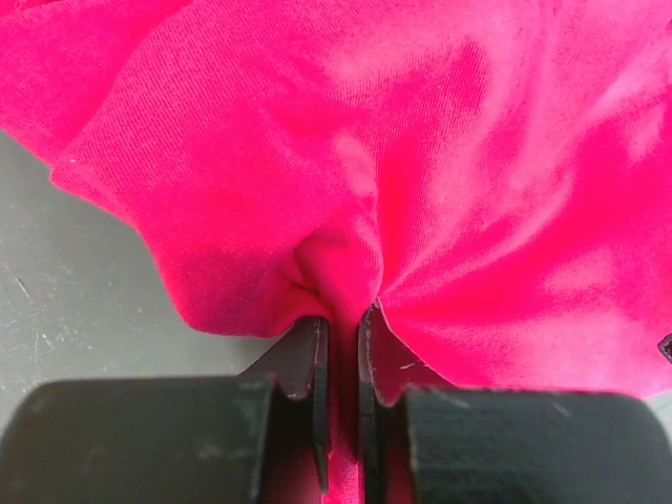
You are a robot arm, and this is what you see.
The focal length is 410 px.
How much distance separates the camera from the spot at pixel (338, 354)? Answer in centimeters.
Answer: 11.7 centimeters
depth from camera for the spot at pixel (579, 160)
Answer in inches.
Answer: 6.1 inches
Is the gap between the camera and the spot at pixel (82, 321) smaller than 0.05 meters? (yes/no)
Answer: no
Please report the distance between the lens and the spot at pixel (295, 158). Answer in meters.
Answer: 0.115 meters
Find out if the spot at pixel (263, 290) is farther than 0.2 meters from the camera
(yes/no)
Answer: no
